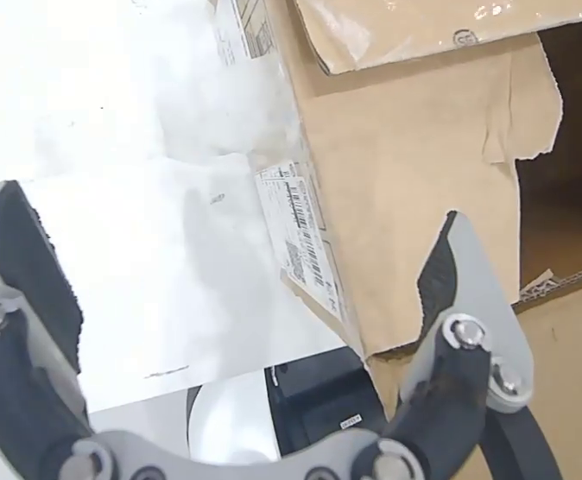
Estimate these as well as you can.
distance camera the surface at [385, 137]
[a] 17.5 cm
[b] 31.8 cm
a
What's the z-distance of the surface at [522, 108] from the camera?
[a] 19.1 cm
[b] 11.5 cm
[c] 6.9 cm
a
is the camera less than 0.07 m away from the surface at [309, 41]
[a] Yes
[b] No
b
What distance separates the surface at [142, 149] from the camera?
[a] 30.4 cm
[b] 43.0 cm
a
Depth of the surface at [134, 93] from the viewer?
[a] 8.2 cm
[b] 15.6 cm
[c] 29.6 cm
c
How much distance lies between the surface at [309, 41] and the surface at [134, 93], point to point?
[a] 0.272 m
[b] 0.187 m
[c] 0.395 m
b
